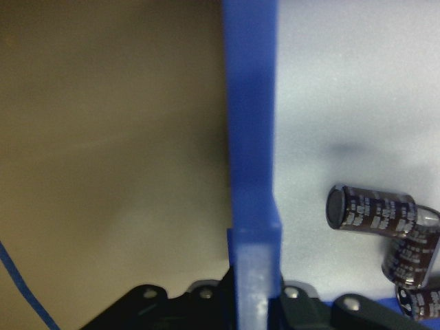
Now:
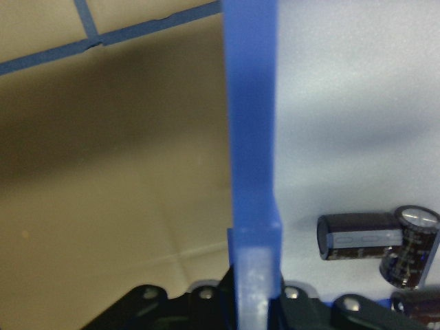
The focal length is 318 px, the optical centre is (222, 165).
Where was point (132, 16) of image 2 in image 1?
out of view
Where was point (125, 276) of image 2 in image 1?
[164, 126]
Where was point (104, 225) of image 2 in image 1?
[136, 30]
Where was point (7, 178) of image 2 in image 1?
out of view
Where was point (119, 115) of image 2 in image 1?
out of view
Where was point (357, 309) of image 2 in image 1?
on the gripper
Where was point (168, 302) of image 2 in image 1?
on the gripper
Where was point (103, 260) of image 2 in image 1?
[132, 96]
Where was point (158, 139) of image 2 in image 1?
out of view
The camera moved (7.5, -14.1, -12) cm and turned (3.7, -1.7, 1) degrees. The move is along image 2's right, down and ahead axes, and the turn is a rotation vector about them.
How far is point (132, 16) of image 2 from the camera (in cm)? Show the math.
Match in image 1: out of view, so can't triangulate
Depth: about 27.3 cm
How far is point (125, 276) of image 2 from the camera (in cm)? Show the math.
Match in image 1: (164, 126)
Lens distortion: small
With the camera's turn undone = (164, 126) rotated by (-3.7, 1.7, -1) degrees = (174, 148)
Shift in y = 148 - 276 = -128 px
Pixels from centre = 148 - 165 = -17 px
Depth = (focal length * move down - pixels from centre * move ahead) / shift = (318 * (-14.1) - (-17) * (-12)) / (-128) = (-4483.8 - 204) / (-128) = -4687.8 / (-128) = 36.6 cm
